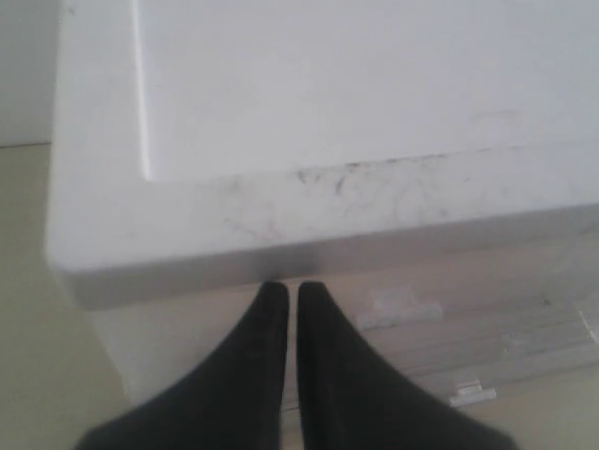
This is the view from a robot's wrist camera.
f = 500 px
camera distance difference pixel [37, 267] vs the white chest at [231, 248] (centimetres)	24.6
